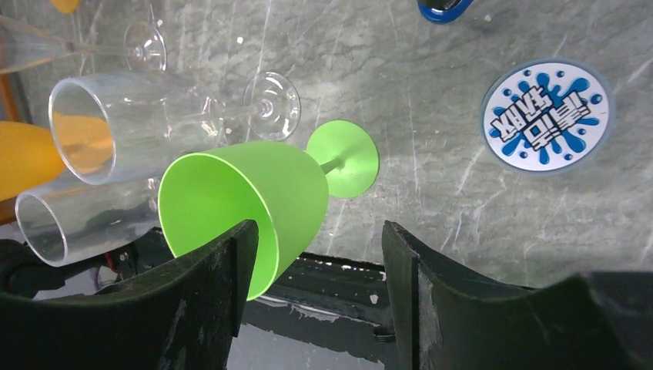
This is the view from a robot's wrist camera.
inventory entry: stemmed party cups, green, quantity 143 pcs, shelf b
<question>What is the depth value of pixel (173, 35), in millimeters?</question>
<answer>About 361 mm.</answer>
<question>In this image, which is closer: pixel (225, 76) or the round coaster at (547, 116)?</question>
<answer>The round coaster at (547, 116).</answer>
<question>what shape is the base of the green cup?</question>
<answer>it's a flat, round disc.</answer>
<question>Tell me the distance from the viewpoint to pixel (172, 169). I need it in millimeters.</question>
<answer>About 177 mm.</answer>
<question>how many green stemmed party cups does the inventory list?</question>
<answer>143 pcs</answer>
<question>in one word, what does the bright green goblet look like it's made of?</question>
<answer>plastic</answer>
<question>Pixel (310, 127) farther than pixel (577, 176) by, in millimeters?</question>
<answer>About 82 mm.</answer>
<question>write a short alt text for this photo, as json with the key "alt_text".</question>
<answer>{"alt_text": "a green stemmed cup lying on its side next to clear glasses on a grey surface, with dark gripper fingers at the bottom"}</answer>
